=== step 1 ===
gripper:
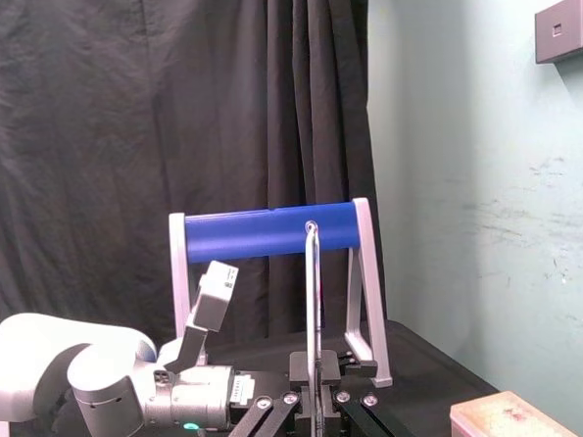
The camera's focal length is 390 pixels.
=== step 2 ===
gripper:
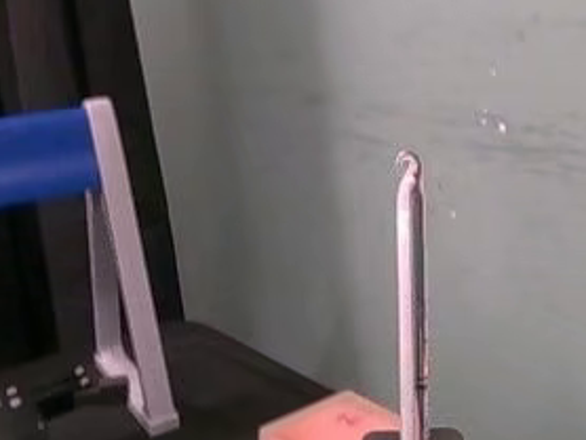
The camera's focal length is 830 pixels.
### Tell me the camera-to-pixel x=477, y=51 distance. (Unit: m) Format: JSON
{"estimate_m": 0.875}

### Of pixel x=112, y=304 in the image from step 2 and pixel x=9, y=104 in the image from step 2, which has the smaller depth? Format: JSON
{"estimate": "pixel x=112, y=304 in the image from step 2"}

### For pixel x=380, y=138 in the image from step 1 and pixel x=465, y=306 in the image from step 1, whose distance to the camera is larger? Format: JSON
{"estimate": "pixel x=380, y=138 in the image from step 1"}

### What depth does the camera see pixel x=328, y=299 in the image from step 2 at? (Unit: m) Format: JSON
{"estimate_m": 1.242}

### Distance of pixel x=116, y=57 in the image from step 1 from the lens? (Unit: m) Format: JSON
{"estimate_m": 1.220}

